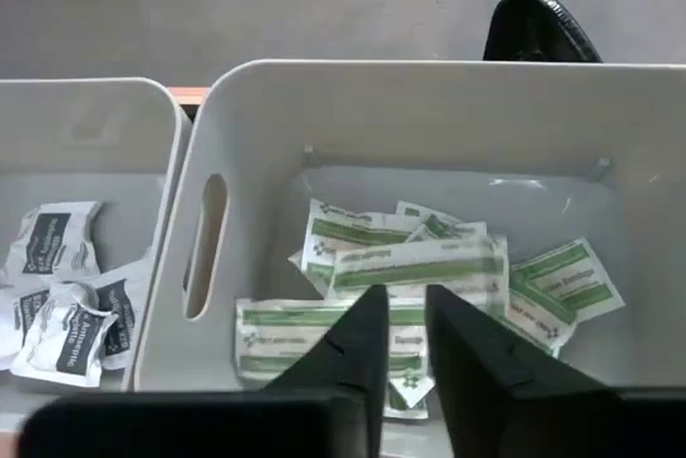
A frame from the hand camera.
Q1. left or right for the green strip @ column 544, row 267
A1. right

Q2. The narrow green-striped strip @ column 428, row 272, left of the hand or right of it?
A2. right

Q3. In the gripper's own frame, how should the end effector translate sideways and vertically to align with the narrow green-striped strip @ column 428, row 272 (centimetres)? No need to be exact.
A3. right 2 cm and down 3 cm

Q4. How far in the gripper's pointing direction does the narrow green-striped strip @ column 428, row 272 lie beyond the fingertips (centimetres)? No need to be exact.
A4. 7 cm

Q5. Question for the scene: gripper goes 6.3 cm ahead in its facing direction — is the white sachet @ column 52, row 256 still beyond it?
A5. yep

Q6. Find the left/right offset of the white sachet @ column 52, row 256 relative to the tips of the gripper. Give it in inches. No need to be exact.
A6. left 8 in

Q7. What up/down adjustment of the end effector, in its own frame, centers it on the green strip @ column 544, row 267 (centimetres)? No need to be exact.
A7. down 3 cm

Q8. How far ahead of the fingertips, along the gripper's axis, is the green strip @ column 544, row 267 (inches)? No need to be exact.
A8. 3 in

